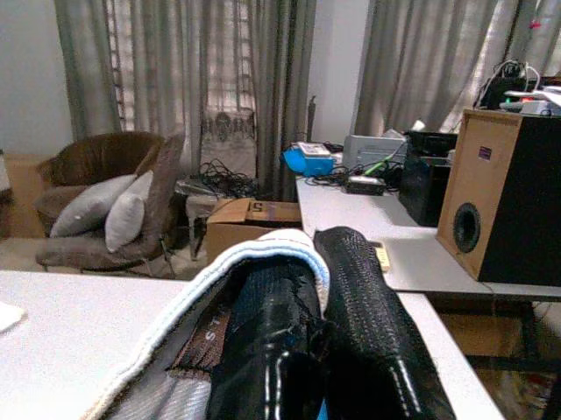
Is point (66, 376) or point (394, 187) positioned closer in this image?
point (66, 376)

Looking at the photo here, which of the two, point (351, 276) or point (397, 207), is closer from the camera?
point (351, 276)

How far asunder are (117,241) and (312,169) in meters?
0.781

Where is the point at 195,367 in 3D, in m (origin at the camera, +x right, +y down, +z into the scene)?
(-0.018, 0.036, 0.079)

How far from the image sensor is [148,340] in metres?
0.079

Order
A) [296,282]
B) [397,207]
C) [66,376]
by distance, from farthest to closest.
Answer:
[397,207] → [66,376] → [296,282]

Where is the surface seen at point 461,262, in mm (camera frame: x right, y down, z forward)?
(413, 119, 783)

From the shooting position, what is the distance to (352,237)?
0.276ft

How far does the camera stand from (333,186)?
126.0 cm

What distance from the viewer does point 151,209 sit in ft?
4.392

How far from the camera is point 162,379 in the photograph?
0.263ft

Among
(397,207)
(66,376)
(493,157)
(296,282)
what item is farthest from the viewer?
(397,207)

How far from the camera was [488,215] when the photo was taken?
0.699m

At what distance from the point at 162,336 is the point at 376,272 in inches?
1.91

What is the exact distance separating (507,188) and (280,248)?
72.9cm

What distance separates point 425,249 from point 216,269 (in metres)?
0.857

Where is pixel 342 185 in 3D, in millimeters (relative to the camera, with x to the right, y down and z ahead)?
(238, -85, 1277)

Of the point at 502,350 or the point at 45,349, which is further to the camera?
the point at 502,350

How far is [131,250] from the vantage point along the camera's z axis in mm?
1335

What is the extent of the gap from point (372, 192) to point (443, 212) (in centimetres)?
34.2

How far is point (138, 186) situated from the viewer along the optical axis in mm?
1428

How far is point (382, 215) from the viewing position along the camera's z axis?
1.025 m

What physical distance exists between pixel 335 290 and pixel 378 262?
0.014m
